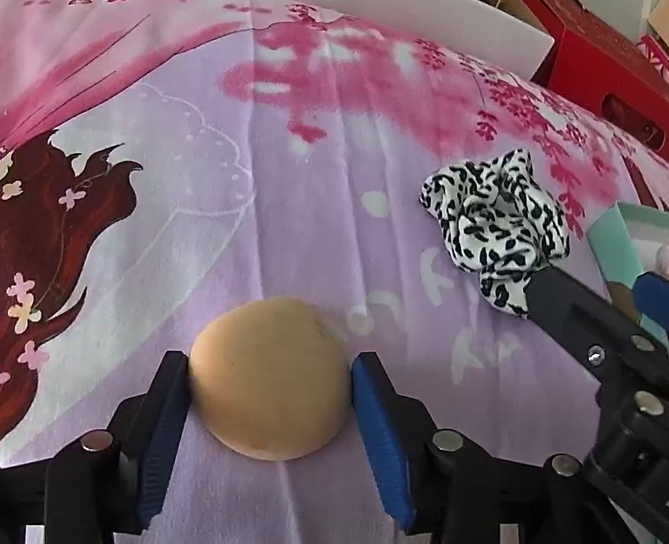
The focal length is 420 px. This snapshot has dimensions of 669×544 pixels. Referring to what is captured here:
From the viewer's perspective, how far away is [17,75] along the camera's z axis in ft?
0.505

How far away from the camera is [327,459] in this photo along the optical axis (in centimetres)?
12.0

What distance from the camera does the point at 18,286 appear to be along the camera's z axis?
0.366 feet

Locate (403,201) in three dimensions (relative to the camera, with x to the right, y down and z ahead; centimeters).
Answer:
(3.2, -3.1, 18.5)

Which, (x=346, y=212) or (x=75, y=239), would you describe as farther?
(x=346, y=212)

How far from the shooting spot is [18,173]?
0.131m

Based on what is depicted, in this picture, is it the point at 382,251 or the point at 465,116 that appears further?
the point at 465,116

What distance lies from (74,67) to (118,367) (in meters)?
0.163

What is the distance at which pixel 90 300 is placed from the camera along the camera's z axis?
0.388ft

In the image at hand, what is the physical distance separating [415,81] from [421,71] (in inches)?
0.73

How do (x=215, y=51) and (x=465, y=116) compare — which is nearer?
(x=215, y=51)

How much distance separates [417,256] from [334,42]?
0.156 metres

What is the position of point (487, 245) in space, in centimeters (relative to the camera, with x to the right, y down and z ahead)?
(6.0, -1.0, 15.5)

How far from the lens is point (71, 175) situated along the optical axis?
13.8 cm

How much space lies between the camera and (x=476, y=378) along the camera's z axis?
0.152 meters

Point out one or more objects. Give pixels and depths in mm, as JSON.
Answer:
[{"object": "pink cartoon bedsheet", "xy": [146, 169], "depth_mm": 150}, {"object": "scrunchie", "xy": [495, 223], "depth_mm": 158}, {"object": "round tan puff", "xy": [269, 379], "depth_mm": 109}]

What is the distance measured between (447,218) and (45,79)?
205 millimetres

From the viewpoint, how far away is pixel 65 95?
0.514 feet
